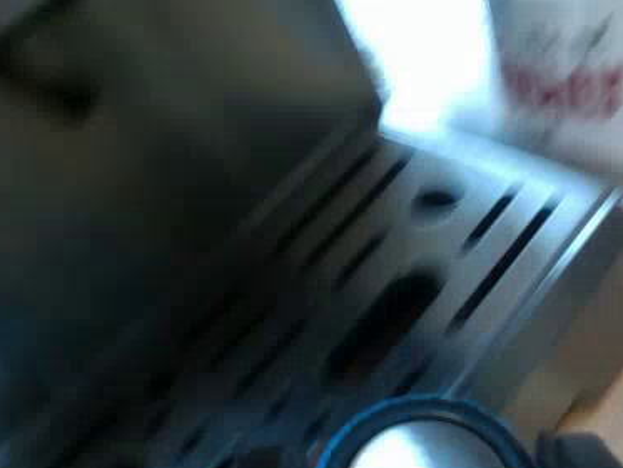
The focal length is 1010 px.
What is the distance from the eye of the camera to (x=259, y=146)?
0.371 m

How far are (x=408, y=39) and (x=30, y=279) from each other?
0.286 metres

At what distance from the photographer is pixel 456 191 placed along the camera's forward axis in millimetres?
361

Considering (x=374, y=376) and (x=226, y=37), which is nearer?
(x=374, y=376)

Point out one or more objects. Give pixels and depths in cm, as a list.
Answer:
- white mug (602, 15): 37.1 cm

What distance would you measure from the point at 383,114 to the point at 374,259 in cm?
8.4

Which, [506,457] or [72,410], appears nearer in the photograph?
[506,457]

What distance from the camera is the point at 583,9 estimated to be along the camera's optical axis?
369 mm

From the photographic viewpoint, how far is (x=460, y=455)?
0.106m

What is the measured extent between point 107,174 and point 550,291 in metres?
0.144

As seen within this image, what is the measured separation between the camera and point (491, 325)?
1.019 ft

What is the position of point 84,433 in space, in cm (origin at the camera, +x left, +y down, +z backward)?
(7.1, 6.3, -32.5)

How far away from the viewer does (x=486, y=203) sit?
0.352m

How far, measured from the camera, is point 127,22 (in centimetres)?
31.6

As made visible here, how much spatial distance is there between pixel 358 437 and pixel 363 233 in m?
0.251

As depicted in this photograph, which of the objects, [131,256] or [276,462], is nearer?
[276,462]

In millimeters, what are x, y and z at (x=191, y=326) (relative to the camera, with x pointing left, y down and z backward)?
(41, 32, -347)

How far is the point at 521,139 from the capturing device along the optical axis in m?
0.377
